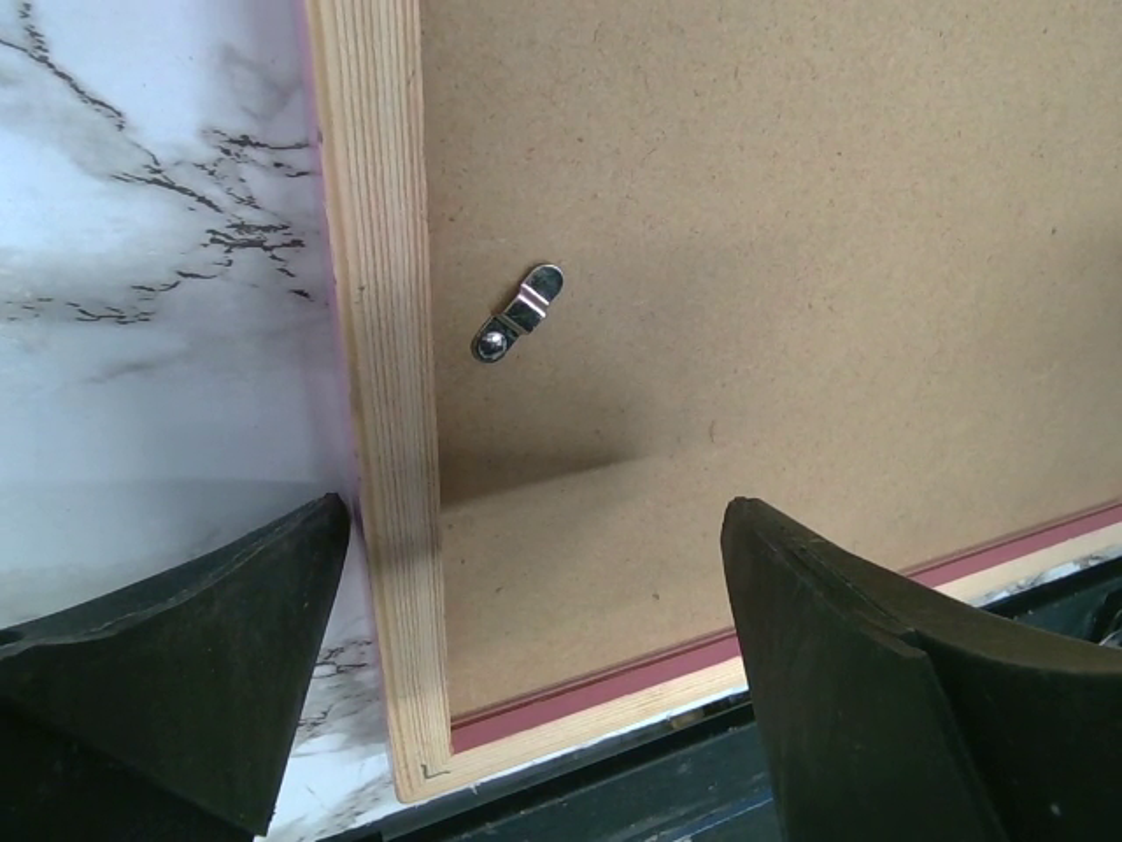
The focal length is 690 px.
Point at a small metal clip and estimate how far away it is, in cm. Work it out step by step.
Location: (539, 288)
Edges: (479, 360), (558, 271)
Size in pixels = √((558 − 479)² + (360 − 271)²) = 119 px
Real size ≈ 2.4 cm
Depth = focal length × real size ÷ size in pixels = 690 × 2.4 ÷ 119 = 13.9 cm
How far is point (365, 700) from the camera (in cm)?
18.5
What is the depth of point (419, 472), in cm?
13.7
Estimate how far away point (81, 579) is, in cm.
13.6
